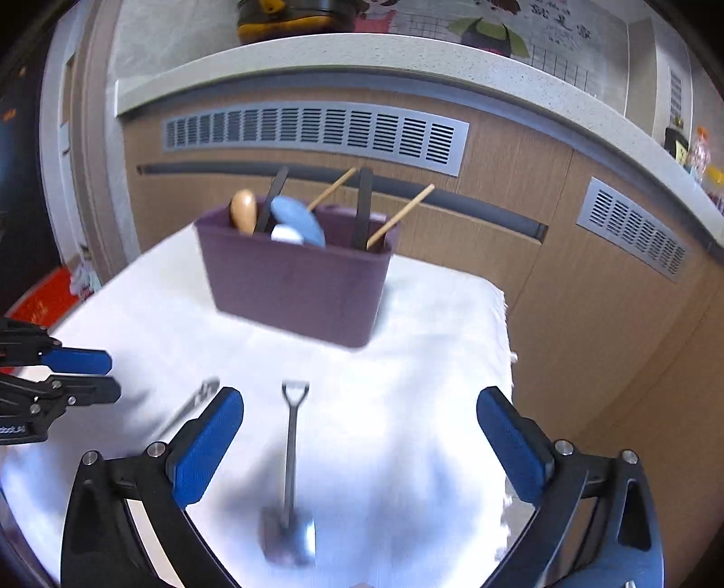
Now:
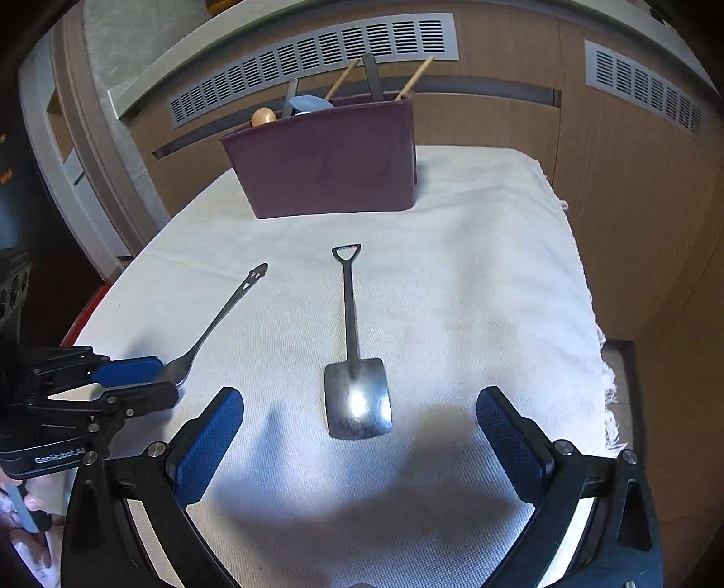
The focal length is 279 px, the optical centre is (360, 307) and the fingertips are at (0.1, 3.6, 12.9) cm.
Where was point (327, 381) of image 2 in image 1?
[264, 519]
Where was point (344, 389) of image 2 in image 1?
[280, 530]
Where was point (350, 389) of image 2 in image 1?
[285, 531]
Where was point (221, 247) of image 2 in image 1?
[176, 333]
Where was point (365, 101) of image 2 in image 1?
[345, 239]
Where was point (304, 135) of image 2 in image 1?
[275, 258]
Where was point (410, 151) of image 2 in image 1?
[375, 299]
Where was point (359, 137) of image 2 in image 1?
[330, 279]
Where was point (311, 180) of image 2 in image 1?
[274, 295]
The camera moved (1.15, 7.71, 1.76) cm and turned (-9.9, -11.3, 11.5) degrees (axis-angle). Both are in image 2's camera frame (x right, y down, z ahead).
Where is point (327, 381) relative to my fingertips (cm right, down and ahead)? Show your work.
In image 1: (264, 519)
Lens distortion: too large to triangulate
Depth ≈ 14.5 cm
Right of the camera ≈ -1.8 cm
Down from the camera ≈ 4.0 cm
From the fingertips = (right, down, depth) - fingertips = (-1.8, 4.0, 14.5) - (0.1, 3.6, 12.9) = (-1.9, 0.4, 1.6) cm
Would closing now pinch that exact spot? maybe
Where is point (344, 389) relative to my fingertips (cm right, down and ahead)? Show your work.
In image 1: (280, 530)
Lens distortion: too large to triangulate
Depth ≈ 14.0 cm
Right of the camera ≈ -0.8 cm
Down from the camera ≈ 4.3 cm
From the fingertips = (right, down, depth) - fingertips = (-0.8, 4.3, 14.0) - (0.1, 3.6, 12.9) = (-0.9, 0.7, 1.1) cm
Would closing now pinch that exact spot? maybe
